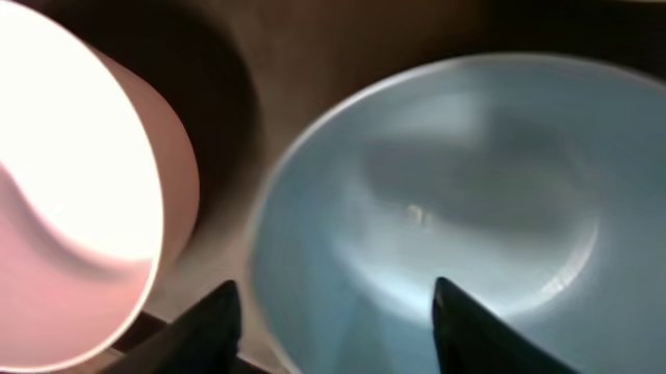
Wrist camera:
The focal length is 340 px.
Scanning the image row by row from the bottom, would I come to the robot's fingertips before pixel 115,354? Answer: No.
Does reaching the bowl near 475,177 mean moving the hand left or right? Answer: I'd say right.
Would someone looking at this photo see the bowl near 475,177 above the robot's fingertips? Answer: Yes.
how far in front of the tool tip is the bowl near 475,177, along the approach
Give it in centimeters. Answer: 4.9cm in the pointing direction.
